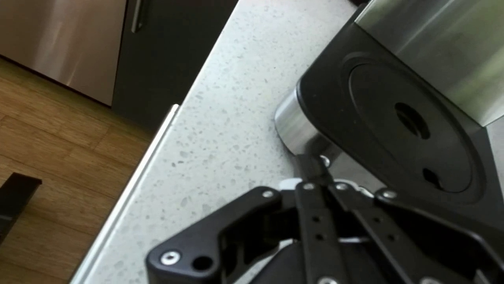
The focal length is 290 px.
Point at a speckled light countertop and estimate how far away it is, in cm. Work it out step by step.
Pixel: (221, 129)
Edges: (170, 119), (278, 183)
Apparent size = √((278 − 170)² + (183 − 119)²) = 126 px
Real size ≈ 7.2 cm
Depth = focal length × real size ÷ apparent size = 290 × 7.2 ÷ 126 = 16.6 cm
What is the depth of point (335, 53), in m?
0.224
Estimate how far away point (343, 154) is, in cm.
16.6
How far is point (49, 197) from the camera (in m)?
0.906
